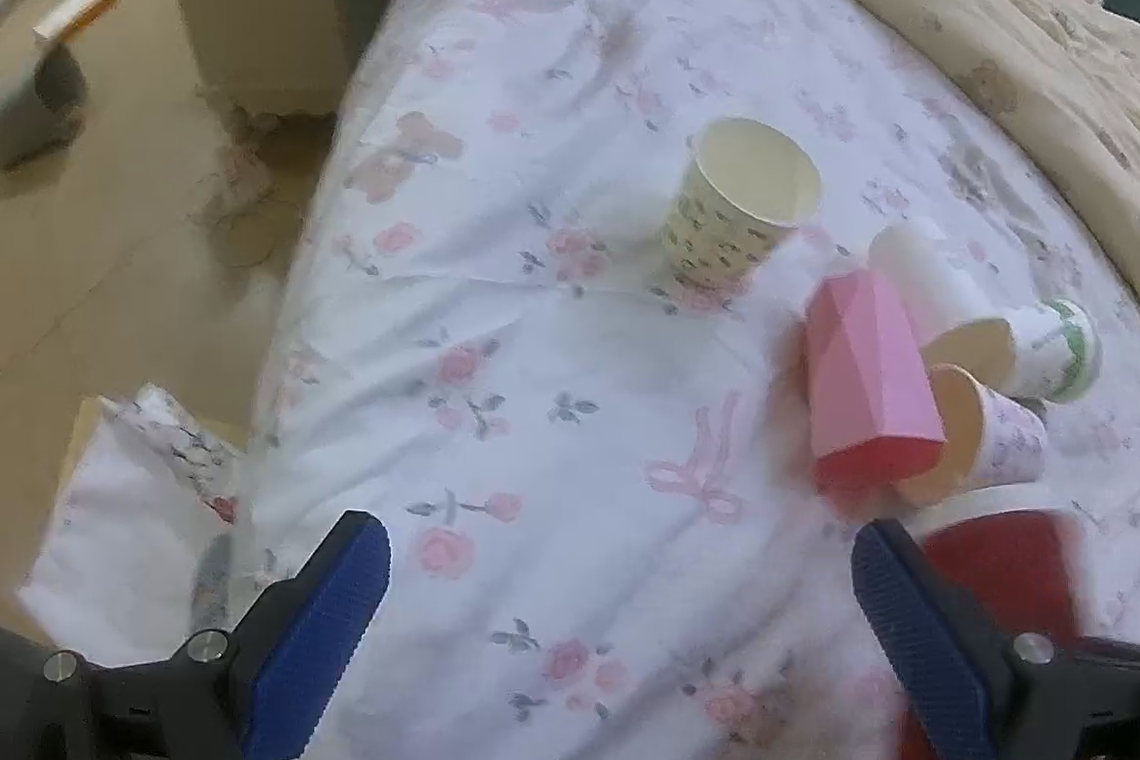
Query: How about the patterned paper cup at (752, 186), does it exceed 3 cm across? Format: JSON
Result: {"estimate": true}
Query: Find the depth of the floral sheet at (602, 751). Use cm. Format: JSON
Result: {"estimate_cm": 18.7}
